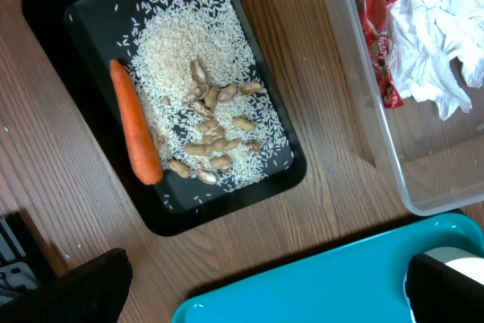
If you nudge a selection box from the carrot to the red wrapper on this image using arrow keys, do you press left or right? right
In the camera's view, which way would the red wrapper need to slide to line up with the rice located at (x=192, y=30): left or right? left
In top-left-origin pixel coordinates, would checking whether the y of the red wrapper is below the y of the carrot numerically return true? yes
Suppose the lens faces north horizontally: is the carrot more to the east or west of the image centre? west
